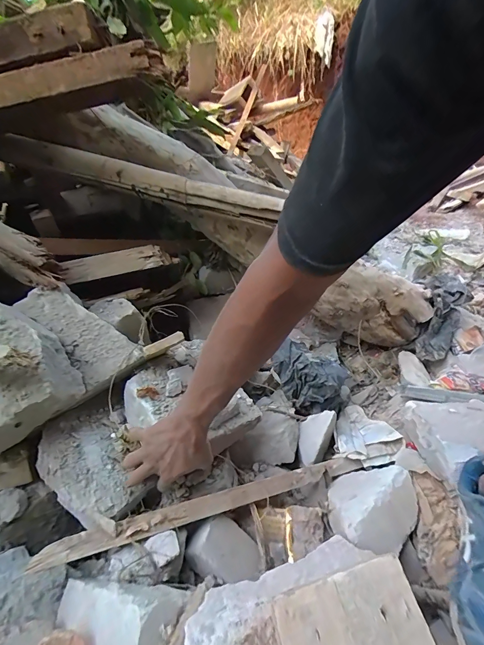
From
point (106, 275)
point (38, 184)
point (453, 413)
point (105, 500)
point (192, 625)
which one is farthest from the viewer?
point (38, 184)

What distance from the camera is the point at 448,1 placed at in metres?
0.136

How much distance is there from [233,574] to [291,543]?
10.8cm

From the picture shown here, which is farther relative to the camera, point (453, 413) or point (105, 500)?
point (453, 413)

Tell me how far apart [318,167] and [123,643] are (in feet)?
1.478

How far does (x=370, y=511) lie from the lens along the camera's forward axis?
0.443 meters

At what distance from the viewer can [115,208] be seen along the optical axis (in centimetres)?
83.6

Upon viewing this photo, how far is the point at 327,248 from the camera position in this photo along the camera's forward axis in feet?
0.769

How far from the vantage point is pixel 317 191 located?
0.727ft

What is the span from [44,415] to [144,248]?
36.3 centimetres

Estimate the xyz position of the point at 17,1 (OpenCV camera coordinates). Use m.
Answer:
(-0.561, -0.803, 0.804)

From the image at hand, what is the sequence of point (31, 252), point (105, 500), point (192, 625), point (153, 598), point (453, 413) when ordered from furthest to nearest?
point (453, 413) > point (31, 252) > point (105, 500) > point (153, 598) > point (192, 625)

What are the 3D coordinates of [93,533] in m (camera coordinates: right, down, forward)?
(-0.199, 0.281, 0.430)

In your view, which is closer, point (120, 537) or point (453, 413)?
point (120, 537)

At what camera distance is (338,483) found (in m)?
0.568

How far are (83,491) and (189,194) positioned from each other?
53.3cm

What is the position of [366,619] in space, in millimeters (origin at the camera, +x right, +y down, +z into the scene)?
(107, 255, 276)

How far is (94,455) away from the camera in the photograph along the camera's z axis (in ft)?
1.645

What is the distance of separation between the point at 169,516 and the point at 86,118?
28.18 inches

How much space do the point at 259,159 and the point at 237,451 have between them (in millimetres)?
1006

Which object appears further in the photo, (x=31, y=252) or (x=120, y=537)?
(x=31, y=252)

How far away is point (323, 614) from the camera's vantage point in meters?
0.272

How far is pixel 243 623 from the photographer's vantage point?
27.5 centimetres
